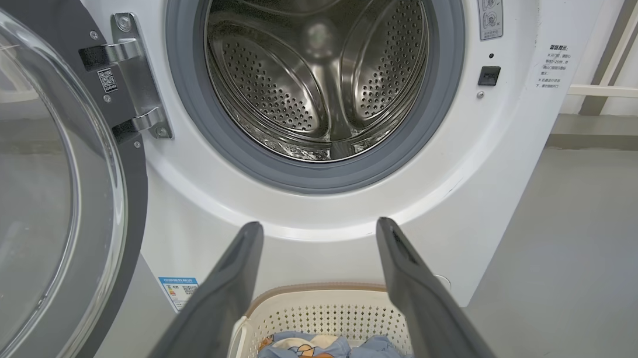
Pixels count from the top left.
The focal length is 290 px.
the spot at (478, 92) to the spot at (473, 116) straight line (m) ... 0.029
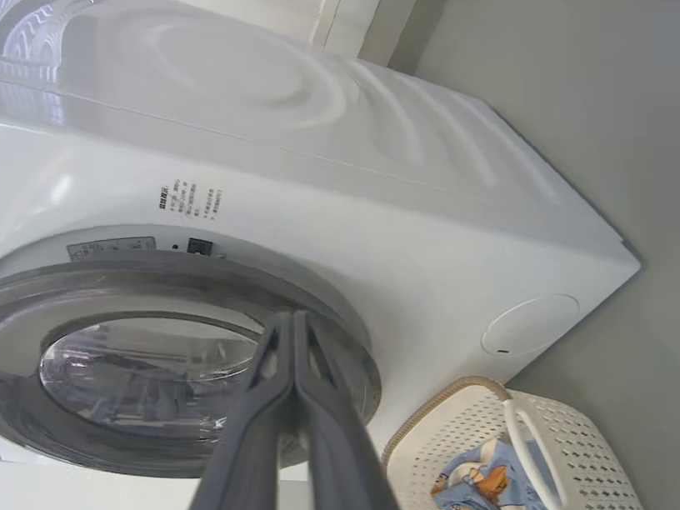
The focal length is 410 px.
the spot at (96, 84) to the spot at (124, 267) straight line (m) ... 0.164
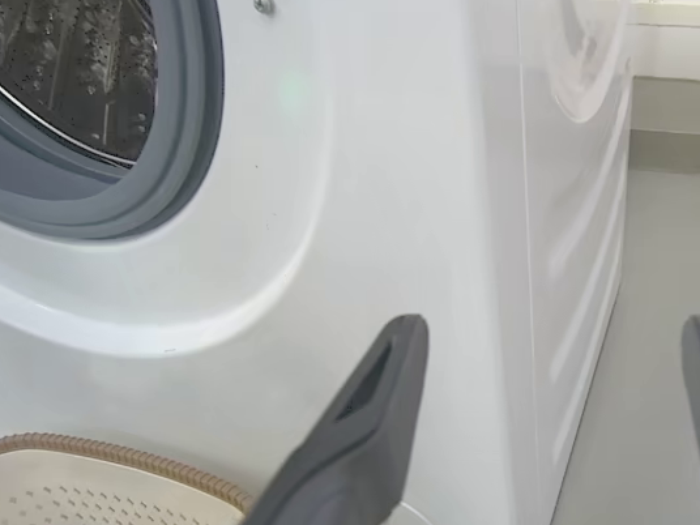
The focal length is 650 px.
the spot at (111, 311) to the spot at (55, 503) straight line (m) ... 0.187
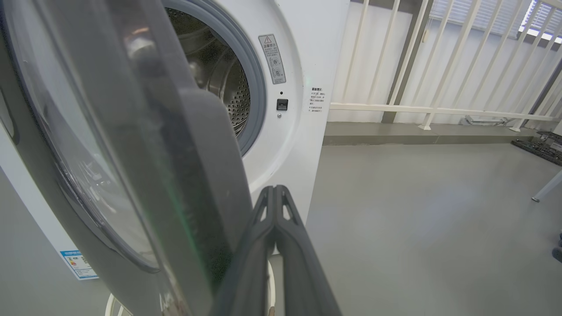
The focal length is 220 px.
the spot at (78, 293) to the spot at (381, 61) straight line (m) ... 1.623
